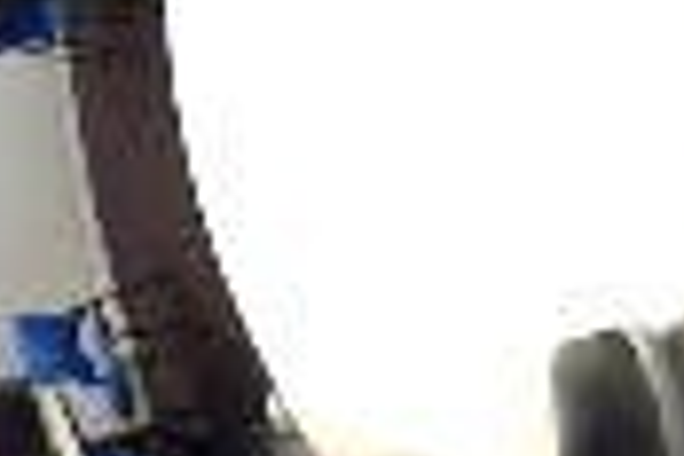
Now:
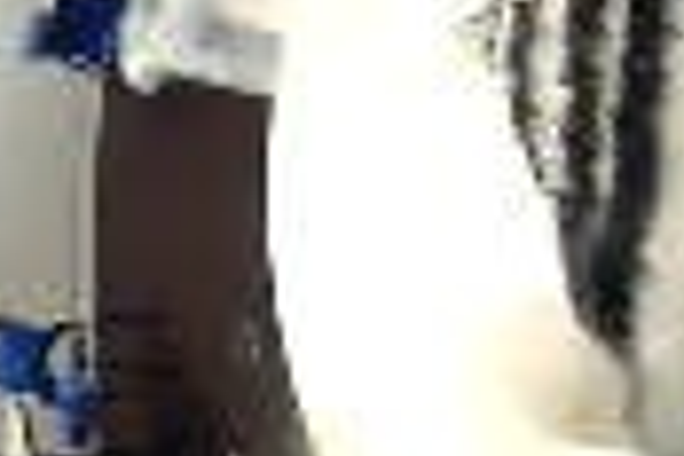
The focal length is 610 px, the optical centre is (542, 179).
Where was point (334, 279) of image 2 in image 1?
[251, 185]
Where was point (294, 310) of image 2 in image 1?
[225, 230]
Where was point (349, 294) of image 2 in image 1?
[267, 198]
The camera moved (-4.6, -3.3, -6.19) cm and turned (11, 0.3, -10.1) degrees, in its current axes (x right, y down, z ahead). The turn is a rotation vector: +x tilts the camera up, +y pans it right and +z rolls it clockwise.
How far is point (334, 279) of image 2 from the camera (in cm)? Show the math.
In image 1: (251, 185)
Lens distortion: too large to triangulate
Depth by eye ~ 44.6 cm
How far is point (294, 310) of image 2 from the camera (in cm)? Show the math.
In image 1: (225, 230)
Lens distortion: too large to triangulate
Depth by eye ~ 47.2 cm
